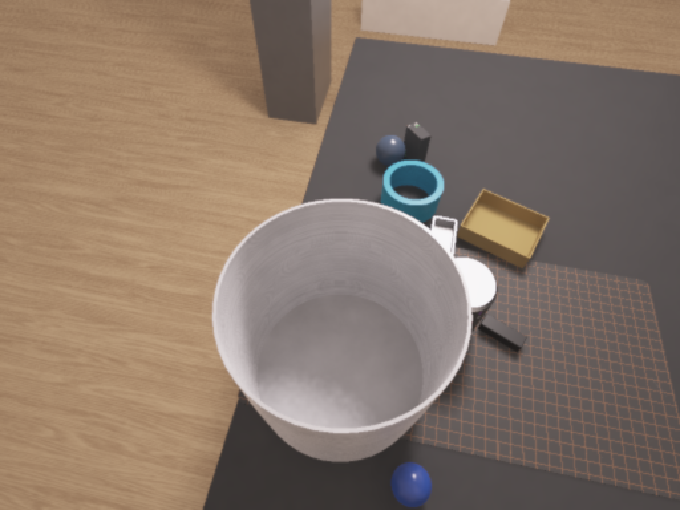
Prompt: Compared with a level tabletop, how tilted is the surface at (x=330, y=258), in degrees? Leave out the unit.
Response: 88

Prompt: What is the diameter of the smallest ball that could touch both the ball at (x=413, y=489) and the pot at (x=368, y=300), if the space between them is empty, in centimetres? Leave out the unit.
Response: 2.3

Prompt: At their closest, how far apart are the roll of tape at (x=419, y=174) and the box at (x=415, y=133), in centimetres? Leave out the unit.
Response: 3.4

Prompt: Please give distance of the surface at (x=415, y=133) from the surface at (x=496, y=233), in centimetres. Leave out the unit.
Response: 21.2

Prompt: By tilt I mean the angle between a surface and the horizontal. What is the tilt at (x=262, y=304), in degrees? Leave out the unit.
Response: 88

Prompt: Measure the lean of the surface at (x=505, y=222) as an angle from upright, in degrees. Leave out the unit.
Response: 89

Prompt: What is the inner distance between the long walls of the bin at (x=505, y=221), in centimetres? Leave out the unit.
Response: 8.6

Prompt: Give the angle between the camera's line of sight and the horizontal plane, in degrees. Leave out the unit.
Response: 57

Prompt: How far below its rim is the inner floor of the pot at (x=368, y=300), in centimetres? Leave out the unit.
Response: 19.6

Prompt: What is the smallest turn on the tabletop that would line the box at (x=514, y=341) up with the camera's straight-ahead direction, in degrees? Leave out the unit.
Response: 55

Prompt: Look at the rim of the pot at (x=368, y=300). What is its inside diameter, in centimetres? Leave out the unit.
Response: 22.3

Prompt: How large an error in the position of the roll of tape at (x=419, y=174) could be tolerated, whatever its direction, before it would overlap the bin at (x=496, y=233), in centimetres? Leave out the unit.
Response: 4.9

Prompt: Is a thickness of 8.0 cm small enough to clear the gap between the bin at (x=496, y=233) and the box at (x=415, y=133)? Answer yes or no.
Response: yes

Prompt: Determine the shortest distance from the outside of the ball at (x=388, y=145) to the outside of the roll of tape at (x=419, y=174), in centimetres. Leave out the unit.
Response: 2.5

